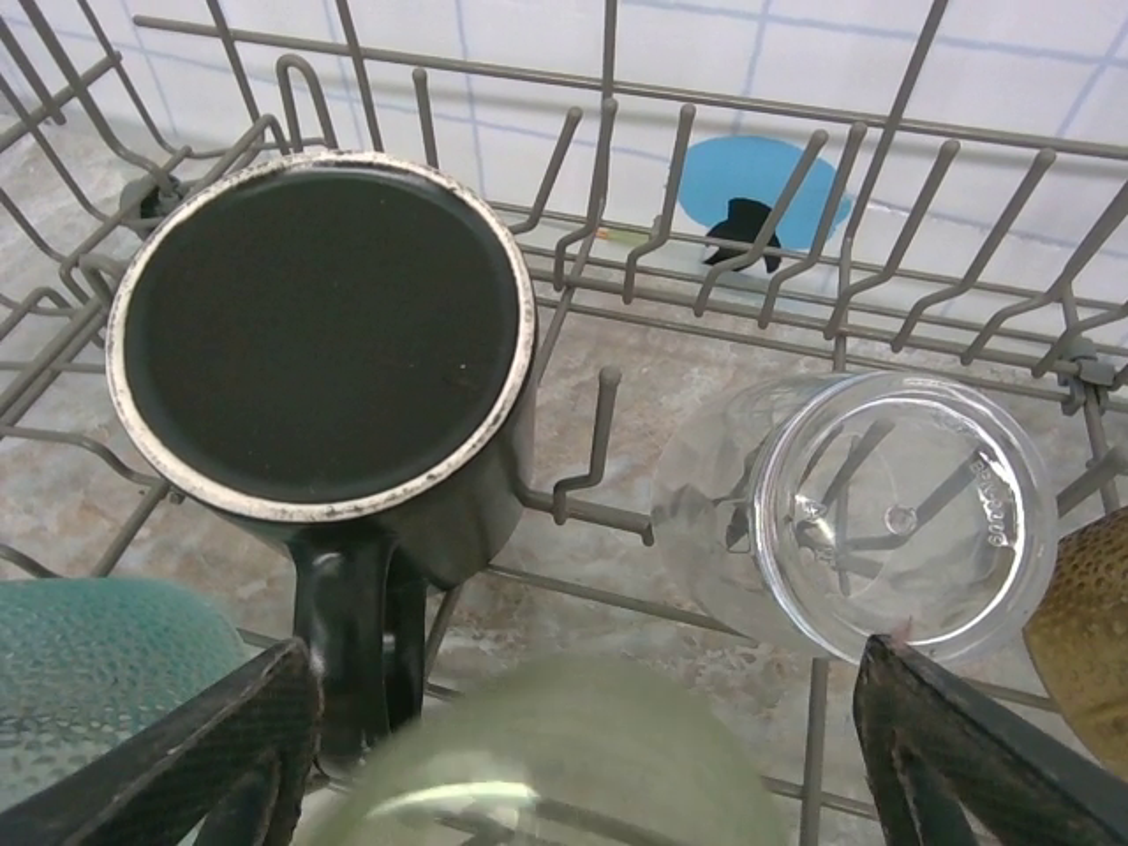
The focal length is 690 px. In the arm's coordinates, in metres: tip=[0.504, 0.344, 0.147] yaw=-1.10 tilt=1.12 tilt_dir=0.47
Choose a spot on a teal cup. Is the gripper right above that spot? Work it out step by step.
Teal cup: at (89, 677)
Going straight down, the gripper lands at: (587, 824)
Gap right in the image: about -0.097 m
Gap up in the image: about 0.011 m
Image right, in the arm's axes = (cos(yaw), sin(yaw)) = (cos(-1.10), sin(-1.10)) = (0.454, -0.891)
Image up, in the arm's axes = (-sin(yaw), cos(yaw)) = (0.891, 0.454)
Move = gap right * image right + gap up * image up = -0.097 * (0.454, -0.891) + 0.011 * (0.891, 0.454) = (-0.034, 0.091) m
Target = tip + move = (0.504, 0.344) + (-0.034, 0.091) = (0.470, 0.435) m
Length of the move = sqrt((-0.034)^2 + 0.091^2) = 0.097 m
Lined up (within 0.02 m)? 0.097 >= 0.02, so no
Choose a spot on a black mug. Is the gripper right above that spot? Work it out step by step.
Black mug: at (319, 337)
Going straight down, the gripper lands at: (587, 824)
Gap right in the image: about -0.050 m
Gap up in the image: about 0.063 m
Image right, in the arm's axes = (cos(yaw), sin(yaw)) = (cos(-1.10), sin(-1.10)) = (0.454, -0.891)
Image up, in the arm's axes = (-sin(yaw), cos(yaw)) = (0.891, 0.454)
Move = gap right * image right + gap up * image up = -0.050 * (0.454, -0.891) + 0.063 * (0.891, 0.454) = (0.033, 0.073) m
Target = tip + move = (0.504, 0.344) + (0.033, 0.073) = (0.537, 0.417) m
Length of the move = sqrt(0.033^2 + 0.073^2) = 0.080 m
Lined up (within 0.02 m)? 0.080 >= 0.02, so no
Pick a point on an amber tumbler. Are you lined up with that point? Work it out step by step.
Amber tumbler: at (1084, 617)
Going straight down, the gripper lands at: (587, 824)
Gap right in the image: about 0.114 m
Gap up in the image: about 0.030 m
Image right, in the arm's axes = (cos(yaw), sin(yaw)) = (cos(-1.10), sin(-1.10)) = (0.454, -0.891)
Image up, in the arm's axes = (-sin(yaw), cos(yaw)) = (0.891, 0.454)
Move = gap right * image right + gap up * image up = 0.114 * (0.454, -0.891) + 0.030 * (0.891, 0.454) = (0.078, -0.088) m
Target = tip + move = (0.504, 0.344) + (0.078, -0.088) = (0.582, 0.256) m
Length of the move = sqrt(0.078^2 + (-0.088)^2) = 0.118 m
Lined up (within 0.02 m)? 0.118 >= 0.02, so no
